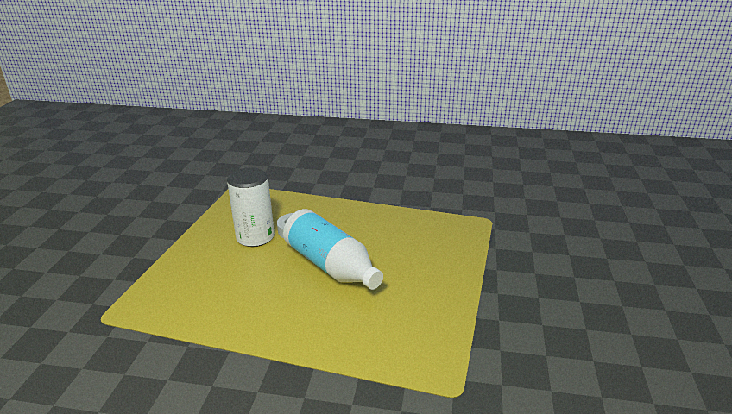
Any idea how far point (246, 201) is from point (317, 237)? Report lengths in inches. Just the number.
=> 5.3
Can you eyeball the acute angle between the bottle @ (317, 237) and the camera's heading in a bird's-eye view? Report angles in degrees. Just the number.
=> 41
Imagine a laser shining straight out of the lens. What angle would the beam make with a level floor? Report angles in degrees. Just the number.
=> 31
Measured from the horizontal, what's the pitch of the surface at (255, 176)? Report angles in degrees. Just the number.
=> 0
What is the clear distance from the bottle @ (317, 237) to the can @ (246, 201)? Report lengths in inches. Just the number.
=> 1.5
